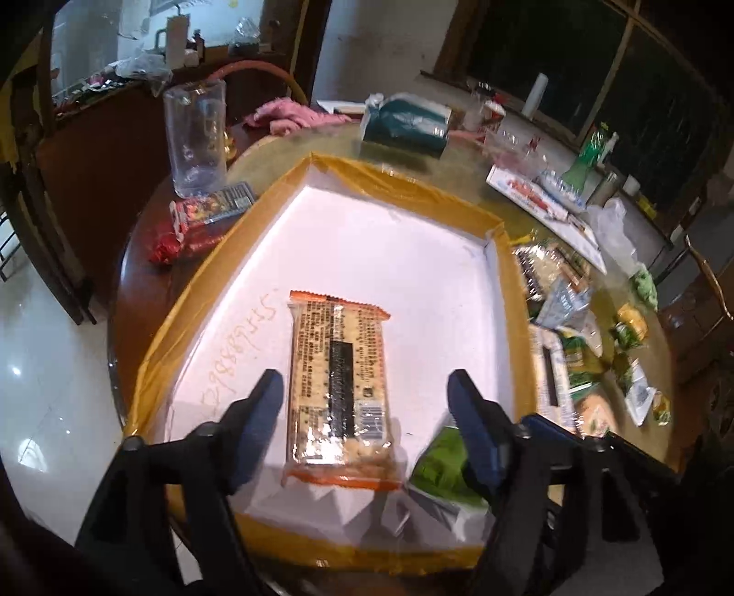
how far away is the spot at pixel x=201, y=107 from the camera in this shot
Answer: ~21.8 cm
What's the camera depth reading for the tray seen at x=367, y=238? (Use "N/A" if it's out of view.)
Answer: ~25.4 cm
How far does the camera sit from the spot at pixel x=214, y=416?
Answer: ~13.6 cm
